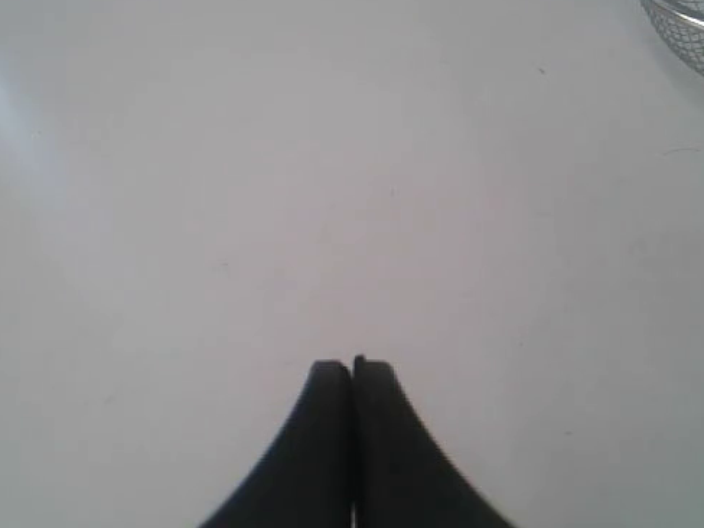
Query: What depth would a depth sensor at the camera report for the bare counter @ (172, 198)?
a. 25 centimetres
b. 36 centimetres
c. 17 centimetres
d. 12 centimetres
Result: b
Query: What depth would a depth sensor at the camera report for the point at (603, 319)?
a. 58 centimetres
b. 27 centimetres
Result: b
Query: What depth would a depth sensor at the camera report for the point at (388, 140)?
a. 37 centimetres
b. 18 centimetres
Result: a
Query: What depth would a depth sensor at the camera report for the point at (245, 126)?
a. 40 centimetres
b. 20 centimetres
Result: a
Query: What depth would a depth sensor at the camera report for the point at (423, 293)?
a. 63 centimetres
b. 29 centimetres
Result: b
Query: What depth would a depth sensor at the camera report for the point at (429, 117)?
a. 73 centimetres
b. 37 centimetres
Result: b
